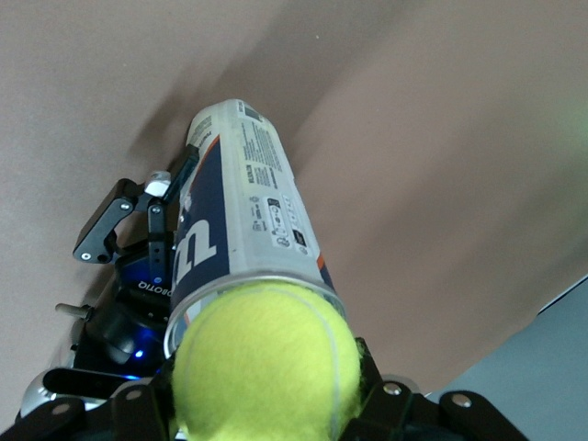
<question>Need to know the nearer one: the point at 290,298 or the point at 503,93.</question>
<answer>The point at 290,298 is nearer.</answer>
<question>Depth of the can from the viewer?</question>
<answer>0.17 m or so.</answer>
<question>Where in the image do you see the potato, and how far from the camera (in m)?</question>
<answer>I don't see the potato anywhere in the frame.</answer>
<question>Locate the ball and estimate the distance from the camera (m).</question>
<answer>266,367, 0.11 m</answer>
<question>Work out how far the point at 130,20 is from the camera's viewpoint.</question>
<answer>Depth: 0.24 m.</answer>
